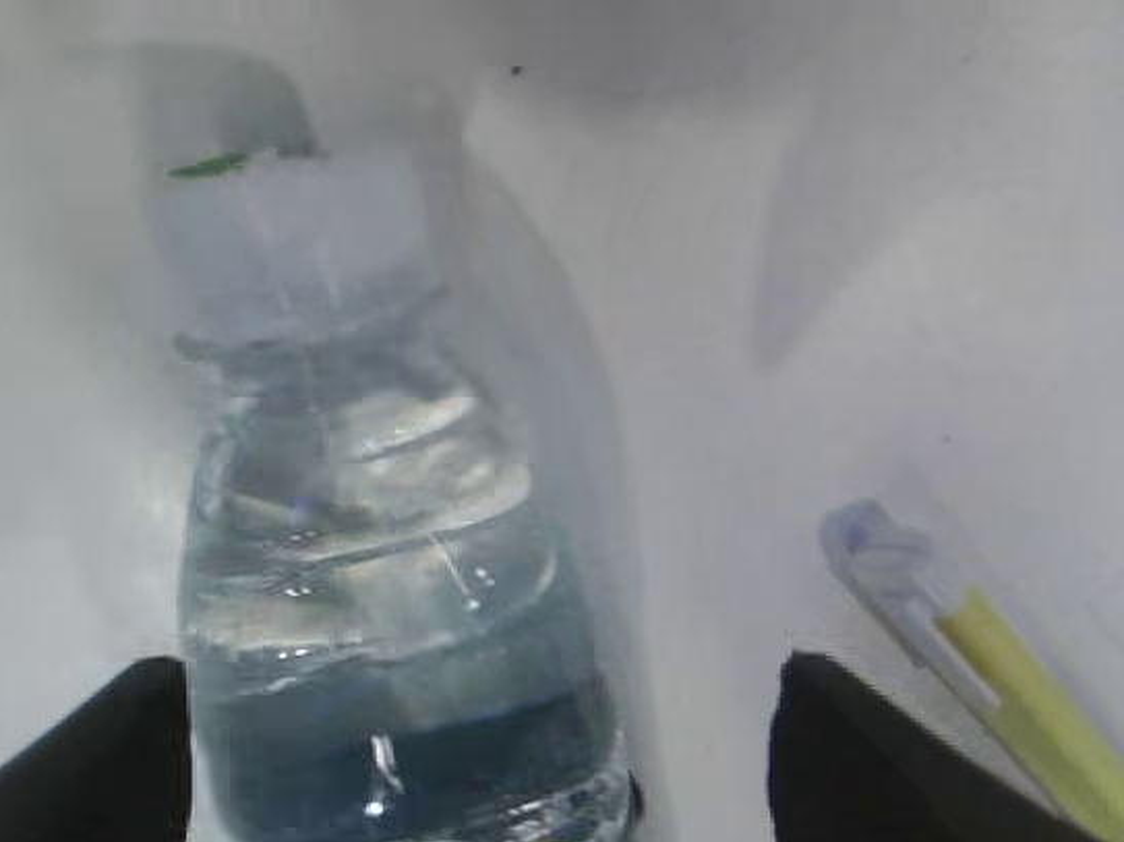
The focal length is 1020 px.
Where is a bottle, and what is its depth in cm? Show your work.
Position in the image: (390, 538)
Edge pixels: (182, 632), (559, 534)
Apparent size = √((559 - 182)² + (632 - 534)²) = 390 px
True size ≈ 6.2 cm
Distance = focal length · true size / apparent size = 1020 · 6.2 / 390 = 16.2 cm
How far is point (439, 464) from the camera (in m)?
0.151
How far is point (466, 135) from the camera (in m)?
0.145
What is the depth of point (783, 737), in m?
0.116
